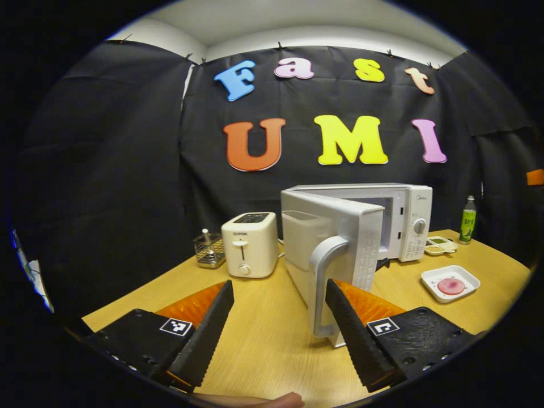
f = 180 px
1. Farther one, the point at <409, 252> or the point at <135, 251>? Reply in plain English.
When the point at <409, 252> and the point at <135, 251> are compared by camera distance, the farther is the point at <135, 251>.
2. I'd like to know which is nearer the camera: the point at <426, 264> or the point at <202, 170>. Reply in plain English.
Of the point at <426, 264> and the point at <202, 170>, the camera is closer to the point at <426, 264>.
3. Estimate the distance from the camera to the point at <200, 301>. A rough figure will do. Reply in plain English.
The point at <200, 301> has a depth from the camera of 10 centimeters.
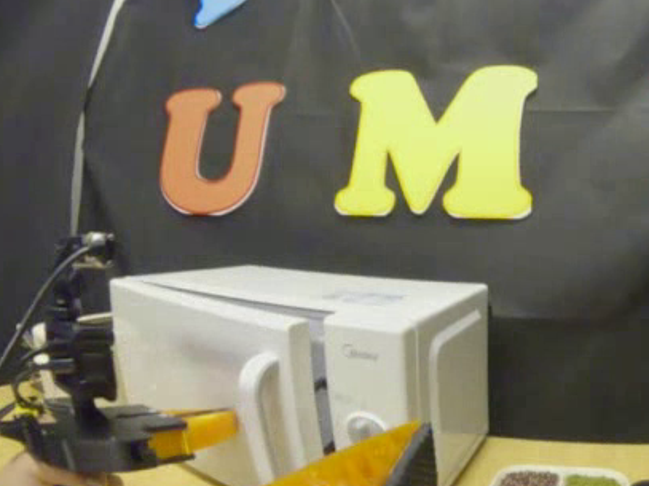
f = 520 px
4. Farther one, the point at <444, 180> or the point at <622, 477>? Reply in plain English.
When the point at <444, 180> and the point at <622, 477> are compared by camera distance, the farther is the point at <444, 180>.
5. I'd like to know which is nearer the camera: the point at <235, 227> or the point at <448, 424>. Reply in plain English.
Of the point at <235, 227> and the point at <448, 424>, the camera is closer to the point at <448, 424>.
6. Estimate the distance from the camera to the point at <302, 333>. A rough figure will do. Reply in plain English.
The point at <302, 333> has a depth from the camera of 43 centimeters.
